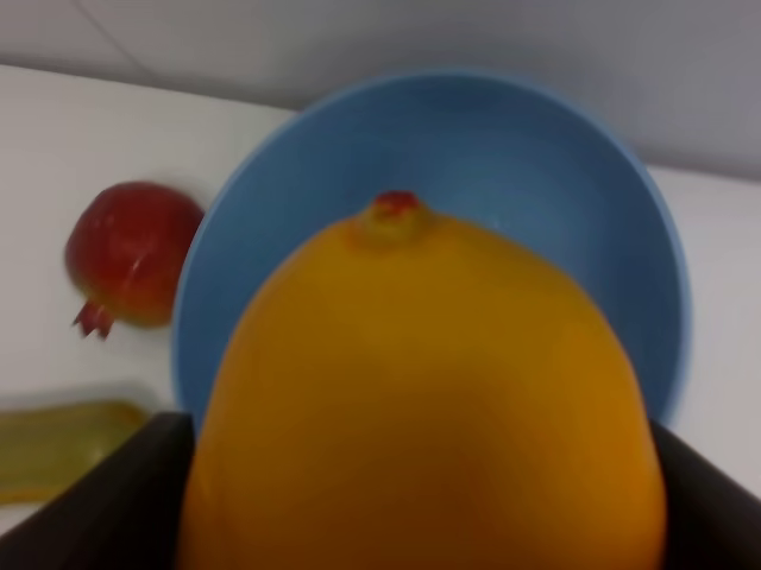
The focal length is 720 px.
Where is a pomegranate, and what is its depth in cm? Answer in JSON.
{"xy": [131, 238], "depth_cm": 35.4}
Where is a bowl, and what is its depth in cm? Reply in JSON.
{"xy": [492, 149], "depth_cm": 34.6}
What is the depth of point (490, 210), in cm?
37.1
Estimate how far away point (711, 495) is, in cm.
9.1
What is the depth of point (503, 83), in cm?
30.0
